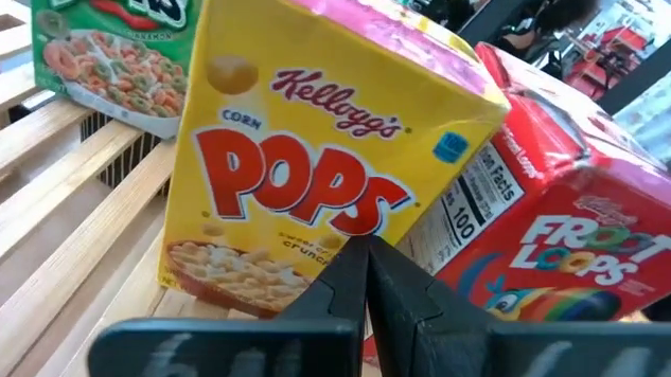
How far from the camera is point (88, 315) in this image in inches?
4.77

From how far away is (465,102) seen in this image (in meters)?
0.080

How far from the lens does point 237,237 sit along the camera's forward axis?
113 millimetres

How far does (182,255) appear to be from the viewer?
0.122 meters

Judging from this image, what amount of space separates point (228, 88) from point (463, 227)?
76 millimetres

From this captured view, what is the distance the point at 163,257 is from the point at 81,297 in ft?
0.110

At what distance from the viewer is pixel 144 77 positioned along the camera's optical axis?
0.170m

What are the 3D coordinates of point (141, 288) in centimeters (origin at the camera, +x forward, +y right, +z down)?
(13.4, -7.6, 4.0)

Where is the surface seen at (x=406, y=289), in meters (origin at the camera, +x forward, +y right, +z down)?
(0.069, 0.014, 0.020)

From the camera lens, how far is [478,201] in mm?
100

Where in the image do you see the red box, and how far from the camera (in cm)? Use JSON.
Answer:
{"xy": [547, 243], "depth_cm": 9.8}

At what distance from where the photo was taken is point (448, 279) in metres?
0.110

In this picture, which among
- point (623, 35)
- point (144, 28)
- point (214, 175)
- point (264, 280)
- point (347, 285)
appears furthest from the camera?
point (623, 35)

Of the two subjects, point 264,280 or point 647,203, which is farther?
point 264,280

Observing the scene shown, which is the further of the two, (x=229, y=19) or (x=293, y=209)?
(x=293, y=209)

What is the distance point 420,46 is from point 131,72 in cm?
14.9

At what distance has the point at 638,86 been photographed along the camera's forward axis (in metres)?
2.654

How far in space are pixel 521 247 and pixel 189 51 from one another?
162 mm
